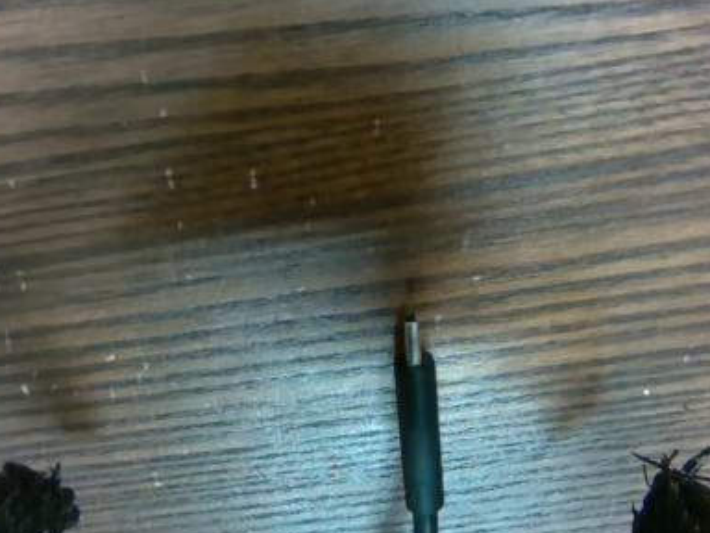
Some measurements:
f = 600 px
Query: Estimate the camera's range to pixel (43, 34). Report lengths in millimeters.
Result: 87
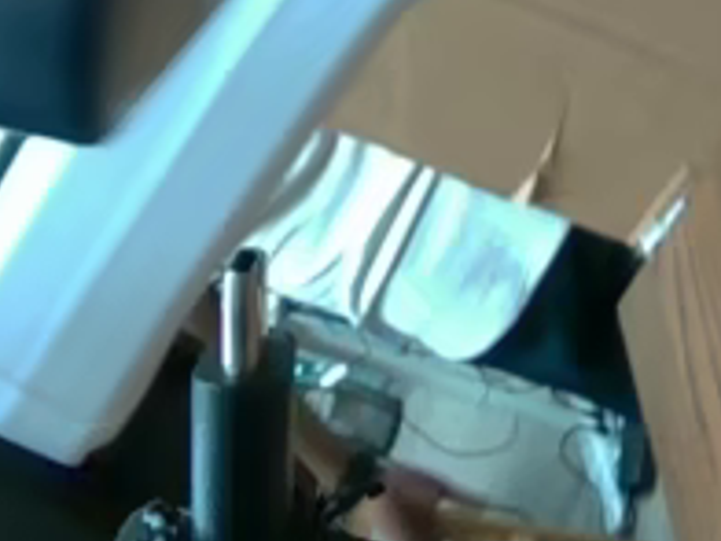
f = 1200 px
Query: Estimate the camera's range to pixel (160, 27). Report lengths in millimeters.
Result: 74
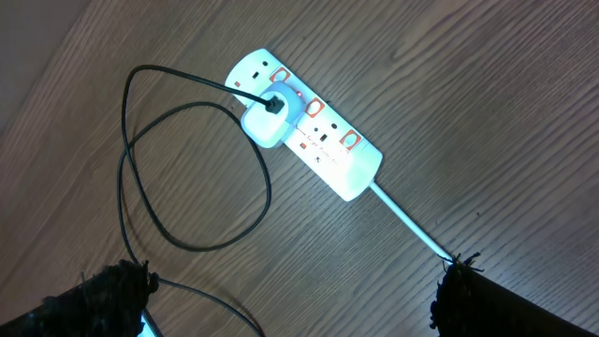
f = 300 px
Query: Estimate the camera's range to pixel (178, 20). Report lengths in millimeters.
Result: 402
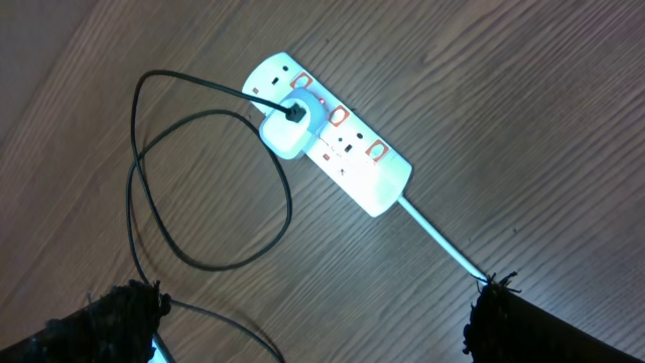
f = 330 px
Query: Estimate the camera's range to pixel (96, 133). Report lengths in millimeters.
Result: 447
